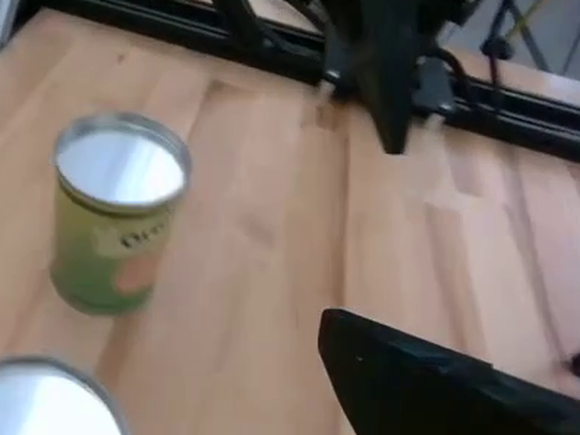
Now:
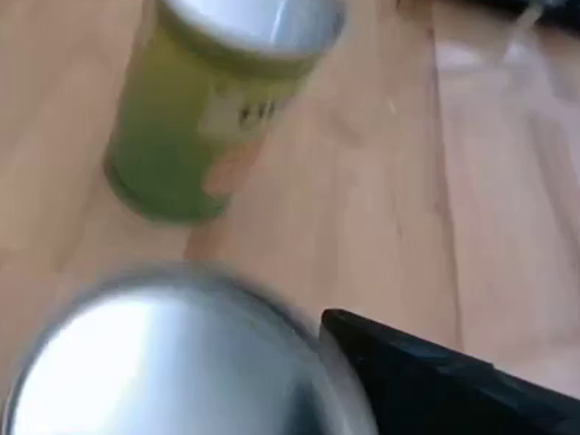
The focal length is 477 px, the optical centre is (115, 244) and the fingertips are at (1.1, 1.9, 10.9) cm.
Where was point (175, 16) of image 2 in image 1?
[62, 184]
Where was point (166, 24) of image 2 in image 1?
[61, 187]
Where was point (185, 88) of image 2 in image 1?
[82, 226]
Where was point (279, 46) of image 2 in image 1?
[131, 201]
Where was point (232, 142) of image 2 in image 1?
[126, 258]
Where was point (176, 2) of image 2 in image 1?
[65, 174]
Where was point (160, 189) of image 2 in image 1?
[85, 290]
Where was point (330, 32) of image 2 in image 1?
[183, 179]
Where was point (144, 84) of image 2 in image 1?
[62, 220]
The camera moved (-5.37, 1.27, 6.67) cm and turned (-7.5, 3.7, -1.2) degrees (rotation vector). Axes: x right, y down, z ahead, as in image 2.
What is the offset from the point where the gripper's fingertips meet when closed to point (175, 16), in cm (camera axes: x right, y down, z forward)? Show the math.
Match in image 1: (62, 184)
Lens distortion: small
Corrected for the turn = (62, 184) rotated by (7.5, -3.7, 1.2) degrees = (31, 117)
Disparity in x = 31 - 175 = -144 px
Pixels from centre = 31 - 115 = -84 px
Depth = (focal length * move right - pixels from centre * move ahead) / disparity = (477 * (-5.37) - (-84) * 6.67) / (-144) = (-2561.49 - (-560.28)) / (-144) = -2001.21 / (-144) = 13.9 cm
Right of the camera = (x - centre x) * depth / focal length = (175 - 115) * 13.9 / 477 = 1.7 cm
Down from the camera = (y - centre y) * depth / focal length = (16 - 244) * 13.9 / 477 = -6.6 cm
Offset = (right, down, depth) - fingertips = (1.7, -6.6, 13.9) - (1.1, 1.9, 10.9) = (0.6, -8.5, 3.0) cm
Would closing now pinch that exact spot? no
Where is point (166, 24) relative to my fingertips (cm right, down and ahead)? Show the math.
Match in image 1: (61, 187)
Lens distortion: small
Corrected for the turn = (61, 187) rotated by (7.5, -3.7, 1.2) degrees = (30, 120)
Disparity in x = 30 - 166 = -136 px
Pixels from centre = 30 - 115 = -85 px
Depth = (focal length * move right - pixels from centre * move ahead) / disparity = (477 * (-5.37) - (-85) * 6.67) / (-136) = (-2561.49 - (-566.95)) / (-136) = -1994.54 / (-136) = 14.7 cm
Right of the camera = (x - centre x) * depth / focal length = (166 - 115) * 14.7 / 477 = 1.6 cm
Down from the camera = (y - centre y) * depth / focal length = (24 - 244) * 14.7 / 477 = -6.8 cm
Offset = (right, down, depth) - fingertips = (1.6, -6.8, 14.7) - (1.1, 1.9, 10.9) = (0.5, -8.7, 3.8) cm
Would closing now pinch that exact spot? no
